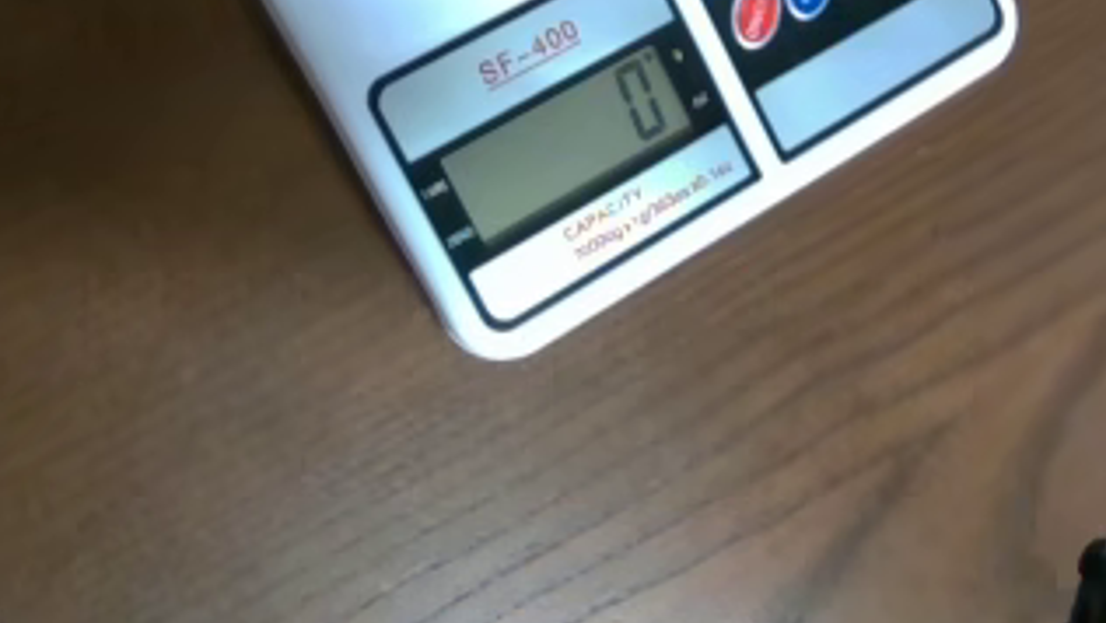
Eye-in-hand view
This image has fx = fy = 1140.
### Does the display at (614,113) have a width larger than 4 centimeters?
nope

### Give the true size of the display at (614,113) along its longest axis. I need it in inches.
I make the display at (614,113) about 2.0 inches.

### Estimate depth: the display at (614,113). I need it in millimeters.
Maybe 231 millimeters.

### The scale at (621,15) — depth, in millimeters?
Approximately 232 millimeters.

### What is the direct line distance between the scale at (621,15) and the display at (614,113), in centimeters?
Approximately 2.0 centimeters.

